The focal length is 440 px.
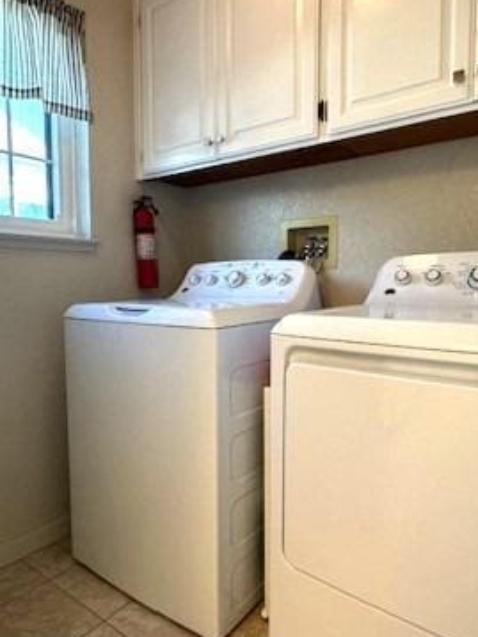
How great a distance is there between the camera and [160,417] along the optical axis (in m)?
1.36

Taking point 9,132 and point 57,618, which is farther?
point 9,132

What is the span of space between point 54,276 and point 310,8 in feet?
4.53

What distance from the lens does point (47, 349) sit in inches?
71.0

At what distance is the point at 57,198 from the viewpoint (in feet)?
6.15

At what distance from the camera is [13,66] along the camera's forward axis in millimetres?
1586

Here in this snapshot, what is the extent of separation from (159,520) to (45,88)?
164 centimetres

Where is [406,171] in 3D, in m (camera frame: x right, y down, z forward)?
(0.64, -0.56, 1.70)

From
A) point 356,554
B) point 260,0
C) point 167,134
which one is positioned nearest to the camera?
point 356,554

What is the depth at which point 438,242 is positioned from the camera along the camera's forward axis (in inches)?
64.9

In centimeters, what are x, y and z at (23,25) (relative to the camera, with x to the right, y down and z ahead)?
(-81, -110, 162)

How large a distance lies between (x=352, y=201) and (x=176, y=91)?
0.89 meters

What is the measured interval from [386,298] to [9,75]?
156 centimetres

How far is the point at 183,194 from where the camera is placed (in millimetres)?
2343

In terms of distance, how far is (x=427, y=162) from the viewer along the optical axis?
166 centimetres

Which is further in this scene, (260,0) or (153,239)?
(153,239)

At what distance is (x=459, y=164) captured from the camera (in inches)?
62.9

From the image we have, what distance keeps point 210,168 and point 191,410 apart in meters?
1.09

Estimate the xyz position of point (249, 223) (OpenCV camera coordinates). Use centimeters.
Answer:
(5, -47, 214)

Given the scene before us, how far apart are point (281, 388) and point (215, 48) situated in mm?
1428

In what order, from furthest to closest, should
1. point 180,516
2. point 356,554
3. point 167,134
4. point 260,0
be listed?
point 167,134, point 260,0, point 180,516, point 356,554

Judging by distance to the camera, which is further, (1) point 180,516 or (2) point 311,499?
(1) point 180,516

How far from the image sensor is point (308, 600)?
107 centimetres
